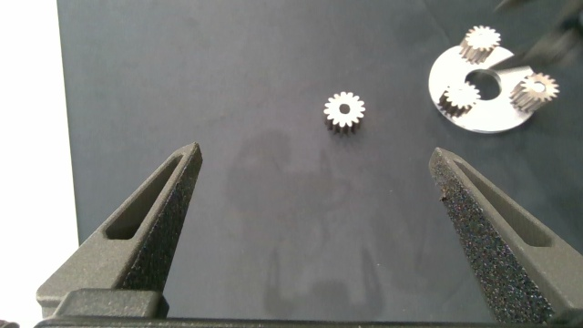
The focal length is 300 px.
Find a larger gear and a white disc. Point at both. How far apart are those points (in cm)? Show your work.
Larger gear: at (535, 89), depth ≈ 36.6 cm
White disc: at (496, 118), depth ≈ 38.6 cm
Offset across the image ≈ 4.8 cm
Depth offset = 38.6 - 36.6 = 2.0 cm
Distance = √(offset across the image² + depth offset²) = √(4.8² + 2.0²) = 5.2 cm
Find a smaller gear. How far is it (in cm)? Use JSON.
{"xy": [344, 108], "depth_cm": 39.3}
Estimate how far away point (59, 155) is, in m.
0.412
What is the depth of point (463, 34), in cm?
44.0
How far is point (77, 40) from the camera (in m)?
0.485
